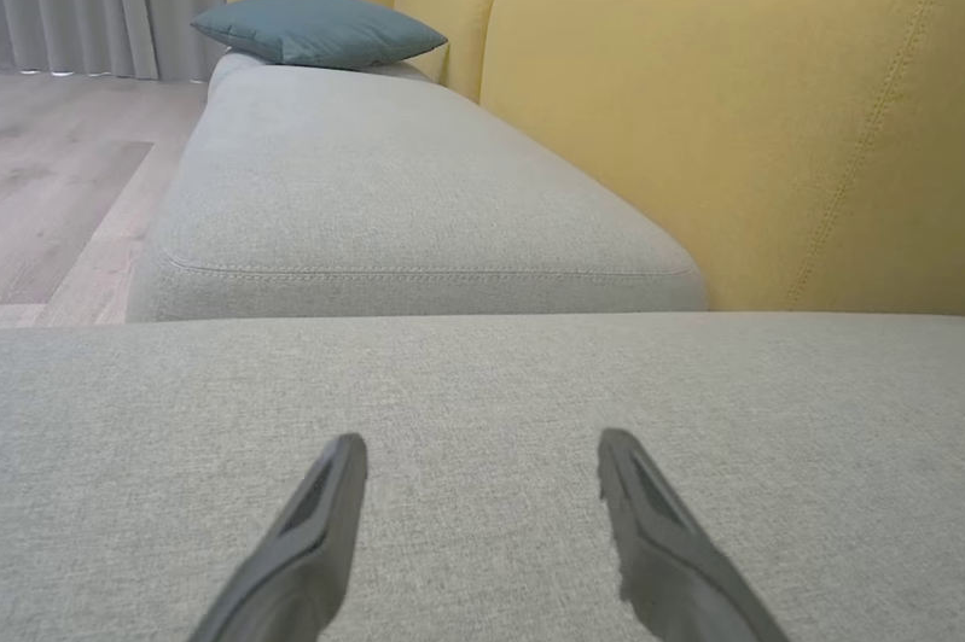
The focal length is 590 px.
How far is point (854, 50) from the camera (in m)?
0.498
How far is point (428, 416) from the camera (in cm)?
25.3
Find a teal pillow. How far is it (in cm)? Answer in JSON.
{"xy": [298, 30], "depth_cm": 134.5}
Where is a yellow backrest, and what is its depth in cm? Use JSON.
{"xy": [824, 93], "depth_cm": 52.4}
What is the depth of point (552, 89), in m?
1.038
